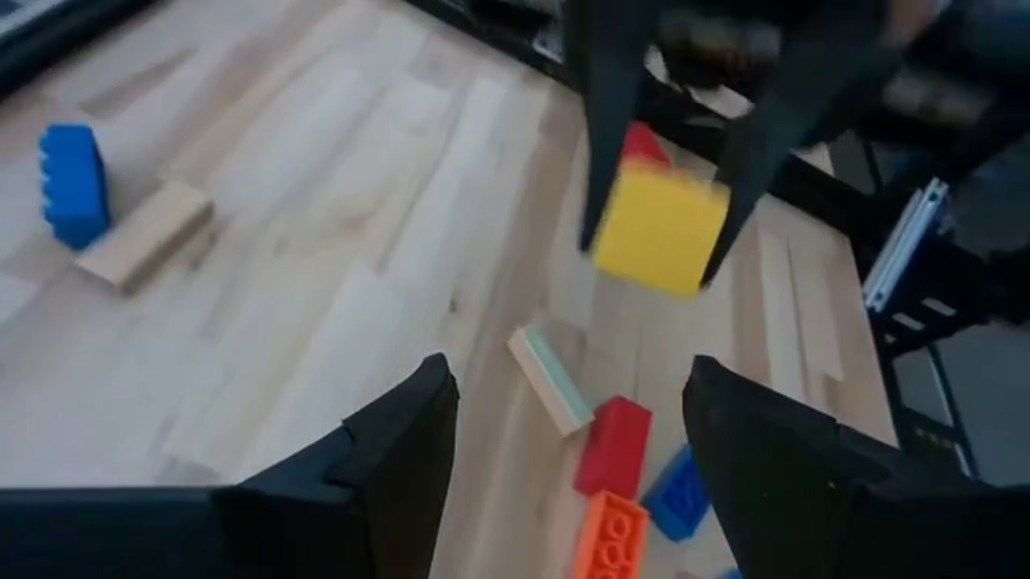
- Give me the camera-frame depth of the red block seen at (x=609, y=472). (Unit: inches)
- About 12.1 inches from the camera.
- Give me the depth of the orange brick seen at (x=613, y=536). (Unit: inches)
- About 11.6 inches from the camera.
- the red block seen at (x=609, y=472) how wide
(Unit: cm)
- The red block seen at (x=609, y=472): about 3.6 centimeters.
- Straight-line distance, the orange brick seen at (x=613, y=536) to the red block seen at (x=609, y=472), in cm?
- The distance is about 3.5 centimeters.
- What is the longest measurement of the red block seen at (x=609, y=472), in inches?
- Approximately 2.3 inches.
